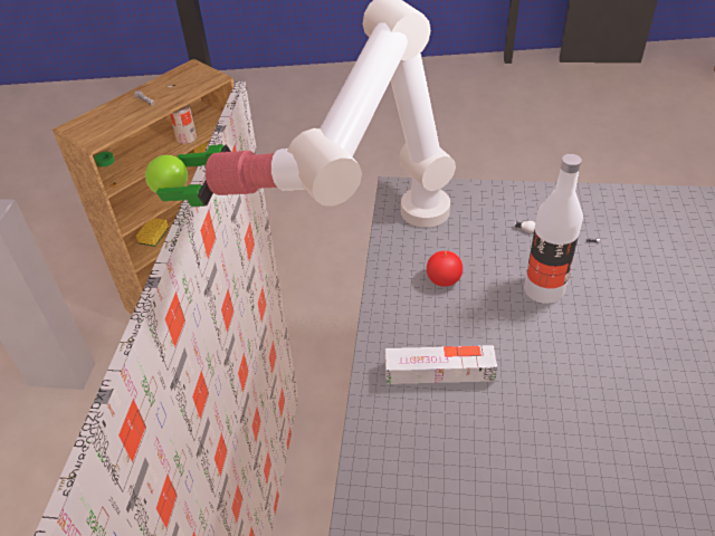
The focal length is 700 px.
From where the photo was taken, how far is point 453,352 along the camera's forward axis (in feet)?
3.90

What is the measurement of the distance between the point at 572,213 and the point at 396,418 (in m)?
0.45

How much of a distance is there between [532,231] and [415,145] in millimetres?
310

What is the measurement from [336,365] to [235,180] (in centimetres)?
142.0

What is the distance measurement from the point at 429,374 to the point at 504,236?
411mm

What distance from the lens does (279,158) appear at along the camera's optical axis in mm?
1019

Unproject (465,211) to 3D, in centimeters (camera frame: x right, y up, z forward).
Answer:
(23.2, 12.2, 151.1)

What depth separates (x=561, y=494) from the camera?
1041 mm

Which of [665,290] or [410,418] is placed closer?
[410,418]

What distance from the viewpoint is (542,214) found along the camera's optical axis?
1.20 metres

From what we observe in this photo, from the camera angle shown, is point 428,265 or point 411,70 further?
point 428,265

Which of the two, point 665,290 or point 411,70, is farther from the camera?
point 665,290

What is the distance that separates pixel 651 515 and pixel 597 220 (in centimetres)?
65.2

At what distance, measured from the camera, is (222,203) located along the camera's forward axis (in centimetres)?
136.8

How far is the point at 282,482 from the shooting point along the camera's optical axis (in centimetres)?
208.1

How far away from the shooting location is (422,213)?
57.37 inches

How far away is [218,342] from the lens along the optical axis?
4.530 ft

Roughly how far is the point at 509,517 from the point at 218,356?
64.6cm

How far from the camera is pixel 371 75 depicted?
3.542 feet

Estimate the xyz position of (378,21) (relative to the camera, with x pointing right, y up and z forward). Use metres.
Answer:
(0.034, 0.407, 1.155)

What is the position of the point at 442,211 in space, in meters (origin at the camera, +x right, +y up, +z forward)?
(0.178, 0.118, 1.462)
